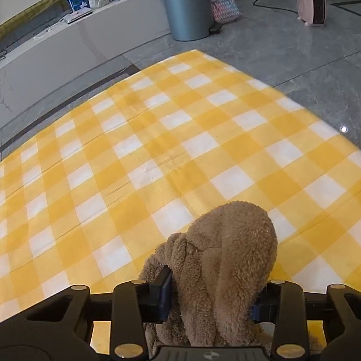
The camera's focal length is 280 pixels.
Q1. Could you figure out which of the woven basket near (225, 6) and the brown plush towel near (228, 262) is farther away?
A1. woven basket

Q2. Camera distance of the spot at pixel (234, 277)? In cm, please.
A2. 10.1

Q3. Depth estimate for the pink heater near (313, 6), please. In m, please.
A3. 1.155

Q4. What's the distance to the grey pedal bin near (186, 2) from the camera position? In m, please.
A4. 1.170

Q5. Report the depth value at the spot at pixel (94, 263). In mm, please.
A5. 214

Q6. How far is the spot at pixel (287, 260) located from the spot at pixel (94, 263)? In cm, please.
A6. 15.2

